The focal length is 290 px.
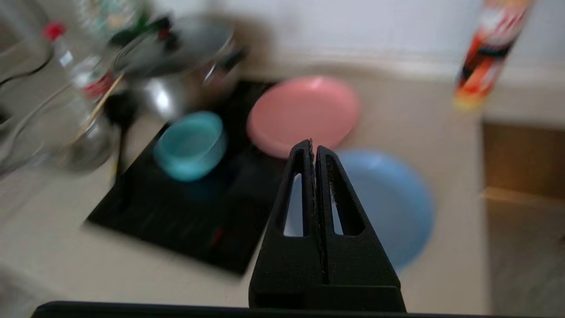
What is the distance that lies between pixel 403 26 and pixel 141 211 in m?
0.584

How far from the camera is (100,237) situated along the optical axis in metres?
0.463

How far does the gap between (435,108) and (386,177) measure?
168 millimetres

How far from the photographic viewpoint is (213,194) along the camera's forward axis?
0.473 metres

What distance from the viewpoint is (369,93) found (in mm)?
542

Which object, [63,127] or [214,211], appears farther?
[63,127]

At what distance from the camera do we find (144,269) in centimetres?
41.3

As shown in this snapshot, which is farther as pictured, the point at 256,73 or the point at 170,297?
the point at 256,73

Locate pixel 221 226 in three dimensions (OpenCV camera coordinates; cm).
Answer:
(-9.2, 9.8, 43.3)

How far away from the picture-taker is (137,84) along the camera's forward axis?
51.4 cm

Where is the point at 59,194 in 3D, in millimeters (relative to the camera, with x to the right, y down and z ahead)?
(-427, 65, 545)

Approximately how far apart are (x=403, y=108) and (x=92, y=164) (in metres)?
0.614

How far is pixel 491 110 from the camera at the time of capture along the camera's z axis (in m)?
0.486

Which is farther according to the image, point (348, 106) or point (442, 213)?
point (348, 106)

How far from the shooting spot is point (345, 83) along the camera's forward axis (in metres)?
0.575

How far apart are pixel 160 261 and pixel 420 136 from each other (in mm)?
444

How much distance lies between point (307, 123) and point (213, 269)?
291 millimetres

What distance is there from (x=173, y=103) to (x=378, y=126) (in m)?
0.377

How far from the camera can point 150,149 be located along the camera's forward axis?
57.4 centimetres

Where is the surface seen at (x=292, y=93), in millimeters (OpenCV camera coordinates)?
(20, -138, 586)

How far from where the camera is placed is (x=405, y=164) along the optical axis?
1.414ft
